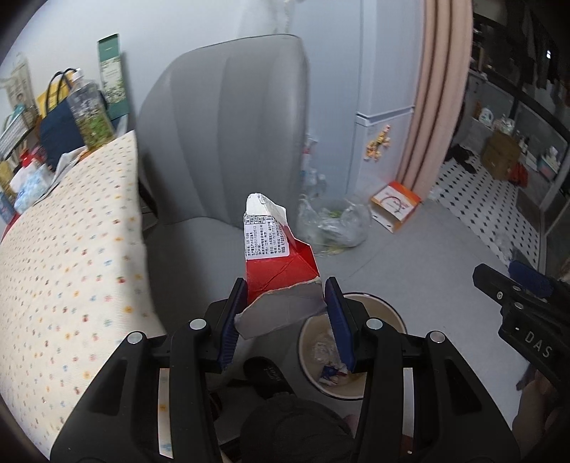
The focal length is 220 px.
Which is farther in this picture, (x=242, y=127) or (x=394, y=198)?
(x=394, y=198)

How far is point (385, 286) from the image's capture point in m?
0.886

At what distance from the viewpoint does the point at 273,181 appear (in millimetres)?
341

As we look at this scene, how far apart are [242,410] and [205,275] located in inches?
22.09

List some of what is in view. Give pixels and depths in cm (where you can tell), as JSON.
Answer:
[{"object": "counter", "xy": [71, 249]}, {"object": "grey floor", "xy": [428, 267], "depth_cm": 91.9}, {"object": "torn red carton", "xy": [281, 264], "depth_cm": 13.5}, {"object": "round cream bin", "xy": [324, 332]}]

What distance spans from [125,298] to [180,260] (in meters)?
0.386

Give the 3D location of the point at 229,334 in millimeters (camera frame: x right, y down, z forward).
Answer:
(-22, 43, 78)

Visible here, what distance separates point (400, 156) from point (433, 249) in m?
0.542

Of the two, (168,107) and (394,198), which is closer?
(168,107)

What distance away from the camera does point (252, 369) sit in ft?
2.180

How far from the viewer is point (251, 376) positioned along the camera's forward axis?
2.113ft

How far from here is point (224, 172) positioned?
0.486 metres

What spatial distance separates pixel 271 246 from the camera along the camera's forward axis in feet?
0.458

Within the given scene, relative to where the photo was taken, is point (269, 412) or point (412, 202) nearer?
point (269, 412)

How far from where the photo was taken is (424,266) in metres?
0.926

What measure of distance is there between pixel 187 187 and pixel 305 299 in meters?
0.545

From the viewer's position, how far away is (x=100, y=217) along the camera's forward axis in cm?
20.8

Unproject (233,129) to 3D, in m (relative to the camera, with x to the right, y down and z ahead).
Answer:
(-0.104, -0.201, 0.405)
